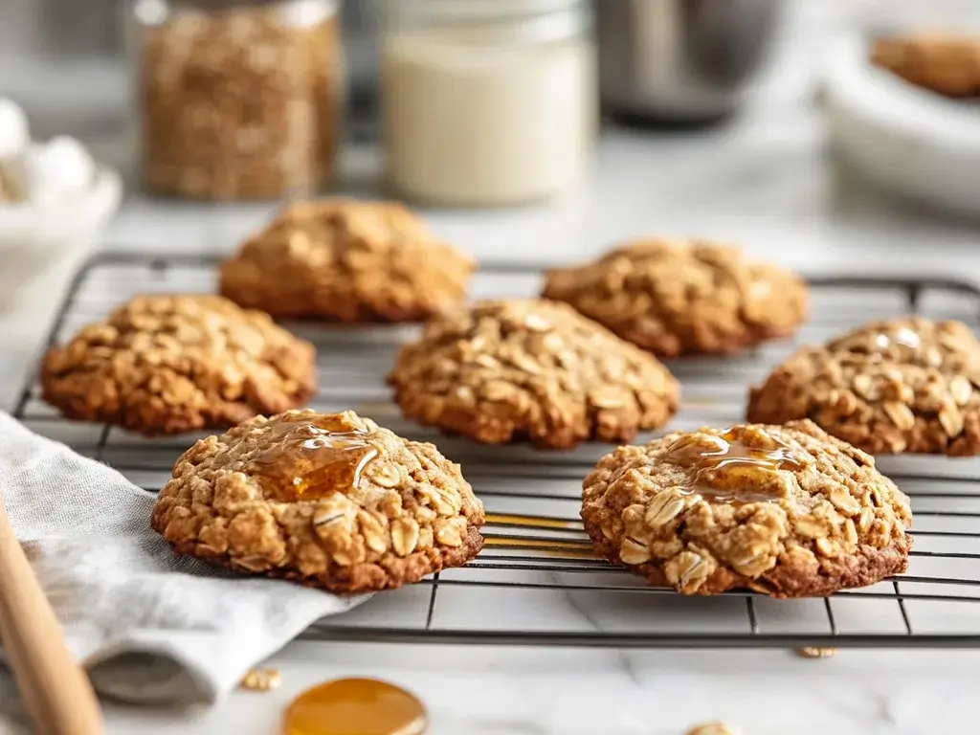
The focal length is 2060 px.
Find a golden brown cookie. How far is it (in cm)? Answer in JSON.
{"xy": [320, 501], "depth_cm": 46.3}
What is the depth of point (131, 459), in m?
0.542
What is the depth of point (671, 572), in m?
0.457
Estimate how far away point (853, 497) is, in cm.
47.5
